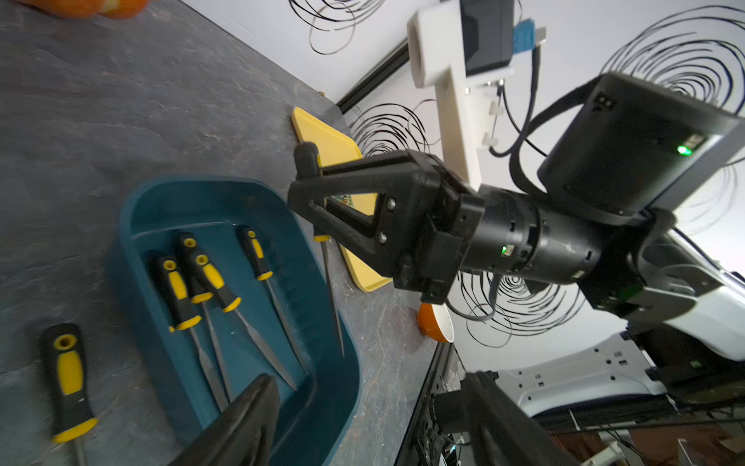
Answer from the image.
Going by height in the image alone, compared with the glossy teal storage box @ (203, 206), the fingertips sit lower.
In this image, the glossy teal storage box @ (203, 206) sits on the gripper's left.
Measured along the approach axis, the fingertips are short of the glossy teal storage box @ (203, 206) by 175 millimetres.
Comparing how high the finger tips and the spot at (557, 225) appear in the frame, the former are lower.
